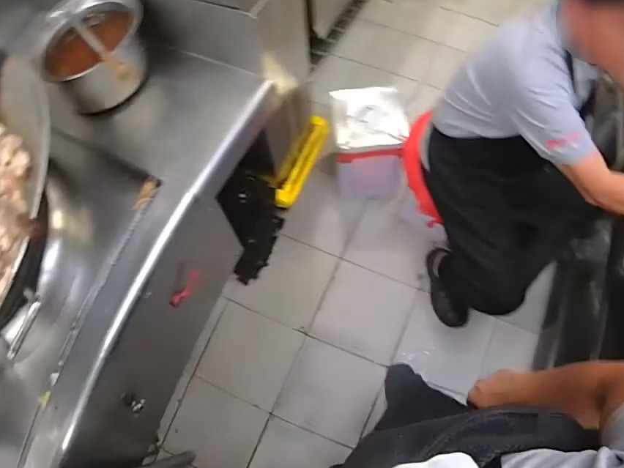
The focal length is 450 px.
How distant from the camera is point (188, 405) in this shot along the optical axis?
153.8cm

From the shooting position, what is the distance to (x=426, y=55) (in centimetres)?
204.6

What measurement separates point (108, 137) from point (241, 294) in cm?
79.5

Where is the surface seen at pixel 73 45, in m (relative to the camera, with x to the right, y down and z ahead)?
(-0.634, -0.458, 0.972)

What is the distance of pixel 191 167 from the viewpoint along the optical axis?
3.111ft

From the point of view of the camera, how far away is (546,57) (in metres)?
0.710

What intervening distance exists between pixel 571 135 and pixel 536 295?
3.118ft

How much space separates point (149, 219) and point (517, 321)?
51.67 inches

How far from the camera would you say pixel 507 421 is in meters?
0.304

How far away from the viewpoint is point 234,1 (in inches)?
34.61

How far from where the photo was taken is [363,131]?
1445 millimetres

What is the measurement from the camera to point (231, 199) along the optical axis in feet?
4.995

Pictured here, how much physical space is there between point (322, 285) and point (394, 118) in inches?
25.46

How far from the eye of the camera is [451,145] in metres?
1.077

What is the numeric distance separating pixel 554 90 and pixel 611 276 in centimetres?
59.3

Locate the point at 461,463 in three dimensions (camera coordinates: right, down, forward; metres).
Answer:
(0.084, 0.141, 0.237)

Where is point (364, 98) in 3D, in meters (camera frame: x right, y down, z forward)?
(0.169, -0.454, 1.466)
